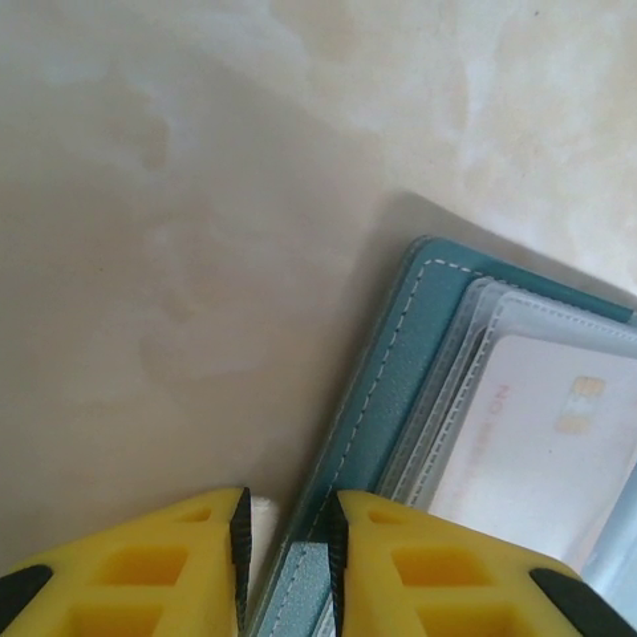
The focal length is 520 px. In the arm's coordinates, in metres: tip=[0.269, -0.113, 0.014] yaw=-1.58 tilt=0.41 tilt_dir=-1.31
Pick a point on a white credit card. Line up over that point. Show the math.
White credit card: pixel (559, 418)
Where the gripper would land: (291, 513)
Error right in the image: about 0.052 m
Error up in the image: about 0.012 m
Image right, in the arm's axes = (cos(yaw), sin(yaw)) = (cos(-1.58), sin(-1.58)) = (-0.009, -1.000)
Image up, in the arm's axes = (-sin(yaw), cos(yaw)) = (1.000, -0.009)
Move = error right * image right + error up * image up = 0.052 * (-0.009, -1.000) + 0.012 * (1.000, -0.009) = (0.012, -0.052) m
Goal = tip + move = (0.269, -0.113) + (0.012, -0.052) = (0.281, -0.165) m
Length of the move = sqrt(0.012^2 + (-0.052)^2) = 0.053 m
Lined up before moving (within 0.02 m)? 0.053 >= 0.02, so no
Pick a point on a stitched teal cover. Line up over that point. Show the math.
Stitched teal cover: pixel (438, 268)
Where the gripper would land: (291, 513)
Error right in the image: about 0.024 m
Error up in the image: about 0.043 m
Image right, in the arm's axes = (cos(yaw), sin(yaw)) = (cos(-1.58), sin(-1.58)) = (-0.009, -1.000)
Image up, in the arm's axes = (-sin(yaw), cos(yaw)) = (1.000, -0.009)
Move = error right * image right + error up * image up = 0.024 * (-0.009, -1.000) + 0.043 * (1.000, -0.009) = (0.043, -0.024) m
Goal = tip + move = (0.269, -0.113) + (0.043, -0.024) = (0.312, -0.137) m
Length of the move = sqrt(0.043^2 + (-0.024)^2) = 0.049 m
Lined up before moving (within 0.02 m)? 0.049 >= 0.02, so no
